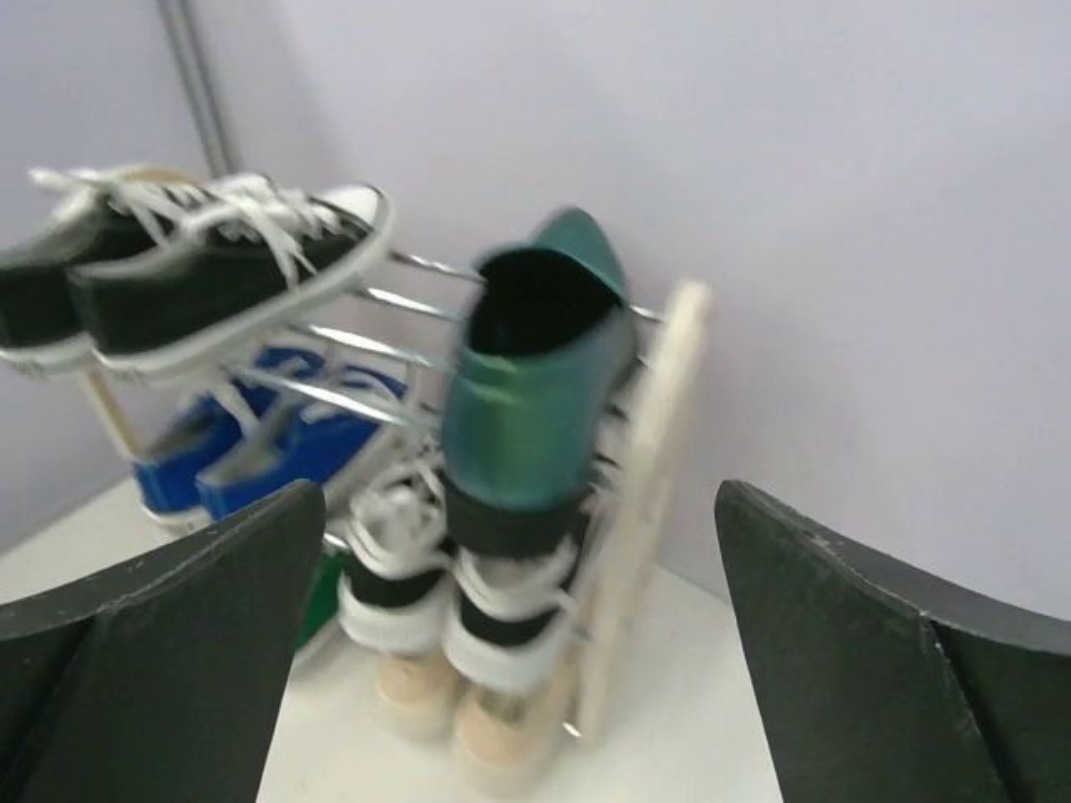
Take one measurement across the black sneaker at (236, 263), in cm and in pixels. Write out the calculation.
Actual span ≈ 8.6 cm
Endpoints: (208, 205), (268, 330)
Apparent span = √((268 − 208)² + (330 − 205)²) = 139 px
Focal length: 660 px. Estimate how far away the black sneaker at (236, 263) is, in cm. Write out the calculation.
Depth = focal length × actual span / apparent span = 660 × 8.6 / 139 = 40.8 cm
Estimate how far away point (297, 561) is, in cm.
13.1
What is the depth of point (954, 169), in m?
0.384
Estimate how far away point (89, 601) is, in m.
0.080
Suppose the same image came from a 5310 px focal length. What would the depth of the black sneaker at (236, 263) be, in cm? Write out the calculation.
Depth = focal length × actual span / apparent span = 5310 × 8.6 / 139 = 328.5 cm
